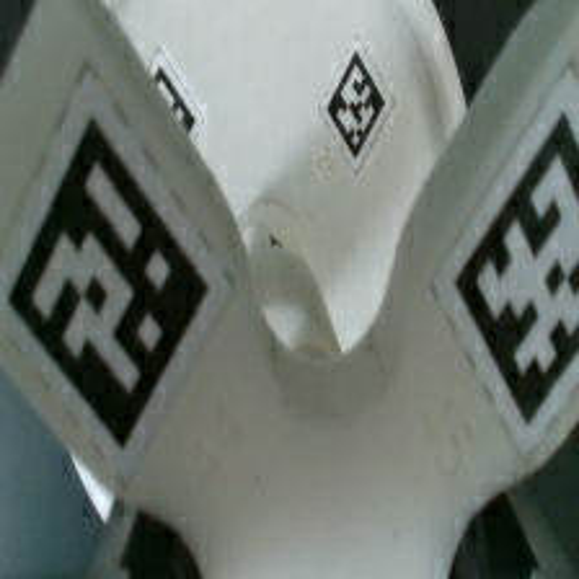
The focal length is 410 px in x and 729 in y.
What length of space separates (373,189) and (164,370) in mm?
154

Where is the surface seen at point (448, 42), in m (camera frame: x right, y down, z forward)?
(0.069, -0.061, 0.184)

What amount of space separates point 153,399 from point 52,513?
0.192m

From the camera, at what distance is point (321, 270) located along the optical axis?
0.666 ft

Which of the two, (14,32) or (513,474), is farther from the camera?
(14,32)

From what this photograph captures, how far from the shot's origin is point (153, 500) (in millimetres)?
66

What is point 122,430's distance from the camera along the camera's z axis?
6.2 centimetres

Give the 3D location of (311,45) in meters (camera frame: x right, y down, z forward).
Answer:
(0.008, -0.061, 0.186)

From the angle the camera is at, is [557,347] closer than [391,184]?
Yes

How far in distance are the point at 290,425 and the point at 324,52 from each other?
0.466 feet

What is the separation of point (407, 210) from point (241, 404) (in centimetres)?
15.6

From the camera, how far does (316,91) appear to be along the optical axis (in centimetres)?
19.0

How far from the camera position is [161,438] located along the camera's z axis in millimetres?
63

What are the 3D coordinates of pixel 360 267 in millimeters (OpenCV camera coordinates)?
(34, -5, 205)

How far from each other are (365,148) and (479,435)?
0.139 meters

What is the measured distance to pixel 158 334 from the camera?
59 mm

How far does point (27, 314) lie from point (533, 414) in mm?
76

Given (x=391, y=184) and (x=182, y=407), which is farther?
(x=391, y=184)

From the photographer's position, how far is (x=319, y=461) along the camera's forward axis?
6.8cm

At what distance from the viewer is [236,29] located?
181mm

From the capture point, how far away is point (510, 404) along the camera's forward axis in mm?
65
